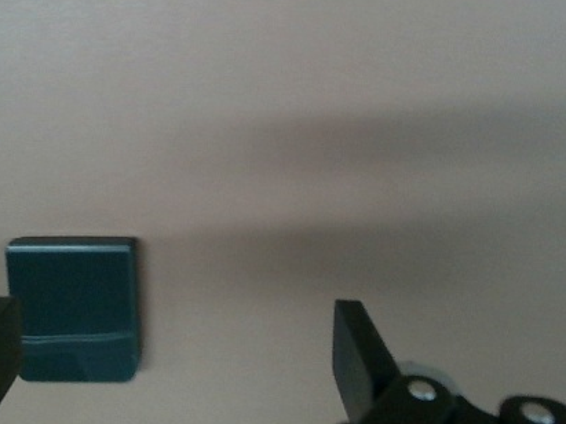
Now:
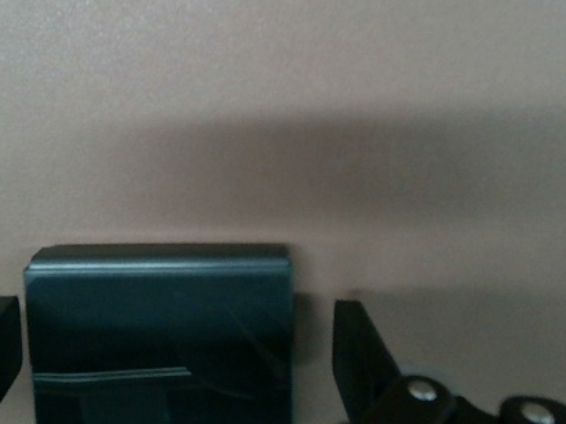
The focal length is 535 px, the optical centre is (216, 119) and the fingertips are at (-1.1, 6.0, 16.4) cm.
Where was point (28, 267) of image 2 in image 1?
[8, 249]
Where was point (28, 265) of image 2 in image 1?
[7, 247]
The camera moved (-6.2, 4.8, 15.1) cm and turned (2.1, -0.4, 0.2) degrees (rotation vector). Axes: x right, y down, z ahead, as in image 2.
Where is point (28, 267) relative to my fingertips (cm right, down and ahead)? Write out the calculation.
Match in image 1: (8, 249)
Lens distortion: small, but the shift is too small to rely on once the turn is undone
Depth by eye ≈ 14.4 cm
Right of the camera = (x - centre x) × depth / focal length = (28 - 216) × 14.4 / 535 = -5.1 cm
Down from the camera = (y - centre y) × depth / focal length = (267 - 119) × 14.4 / 535 = 4.0 cm
Offset = (right, down, depth) - fingertips = (-5.1, 4.0, 14.4) - (-1.1, 6.0, 16.4) = (-4.0, -2.0, -2.0) cm
Between the fingers? no
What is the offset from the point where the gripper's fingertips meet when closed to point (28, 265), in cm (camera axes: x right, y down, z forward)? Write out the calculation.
Match in image 1: (7, 247)
Lens distortion: small, but the shift is too small to rely on once the turn is undone
Depth by eye ≈ 14.5 cm
Right of the camera = (x - centre x) × depth / focal length = (28 - 216) × 14.5 / 535 = -5.1 cm
Down from the camera = (y - centre y) × depth / focal length = (265 - 119) × 14.5 / 535 = 4.0 cm
Offset = (right, down, depth) - fingertips = (-5.1, 4.0, 14.5) - (-1.1, 6.0, 16.4) = (-4.0, -2.0, -1.9) cm
Between the fingers? no
